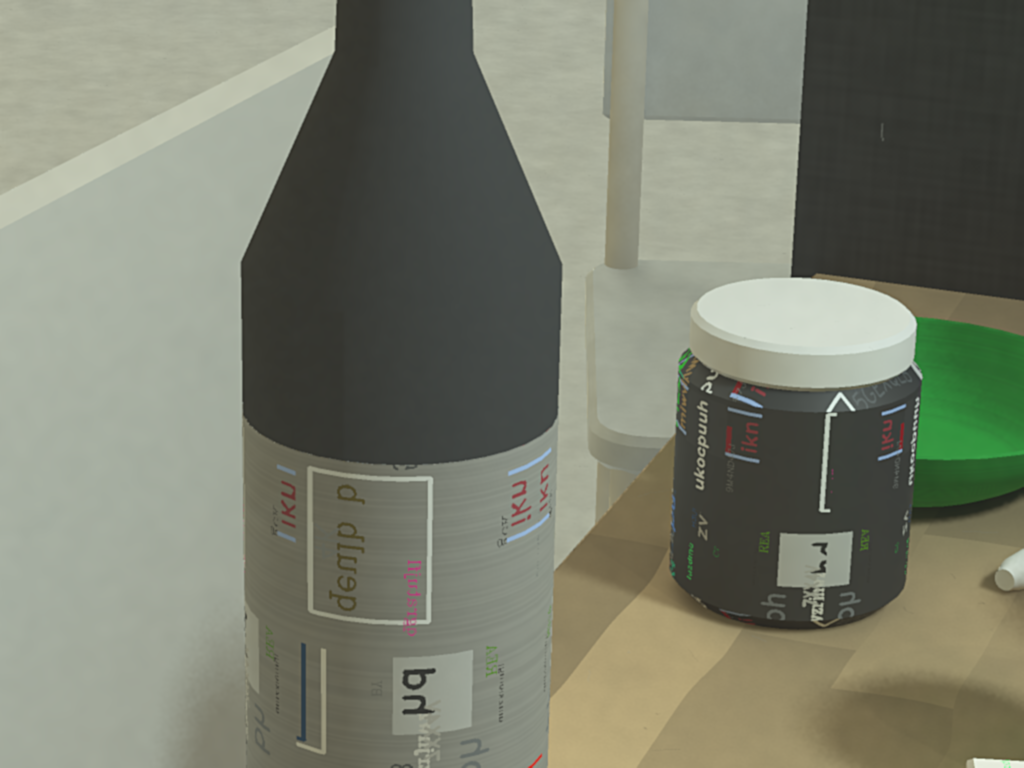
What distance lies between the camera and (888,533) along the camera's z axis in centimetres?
89.4

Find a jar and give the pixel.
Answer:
[795,452]

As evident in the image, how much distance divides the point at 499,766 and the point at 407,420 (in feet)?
0.315

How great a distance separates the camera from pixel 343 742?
2.143 feet

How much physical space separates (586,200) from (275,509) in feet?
11.361

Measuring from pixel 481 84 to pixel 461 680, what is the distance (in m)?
0.140

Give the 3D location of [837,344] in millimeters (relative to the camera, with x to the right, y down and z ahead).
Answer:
(102, -12, 867)

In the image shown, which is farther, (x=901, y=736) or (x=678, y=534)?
(x=678, y=534)

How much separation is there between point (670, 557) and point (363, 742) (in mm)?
288

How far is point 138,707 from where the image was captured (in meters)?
1.073

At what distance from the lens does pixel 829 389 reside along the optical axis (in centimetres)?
86.8

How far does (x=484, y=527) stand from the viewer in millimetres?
639

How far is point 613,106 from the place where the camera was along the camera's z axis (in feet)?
7.375

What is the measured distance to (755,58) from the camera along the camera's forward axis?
2.239 m

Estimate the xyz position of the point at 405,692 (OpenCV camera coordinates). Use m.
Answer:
(-0.025, 0.072, 0.647)

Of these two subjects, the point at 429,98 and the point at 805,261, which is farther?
the point at 805,261

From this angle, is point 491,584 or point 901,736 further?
point 901,736

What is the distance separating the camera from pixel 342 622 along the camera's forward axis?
642mm
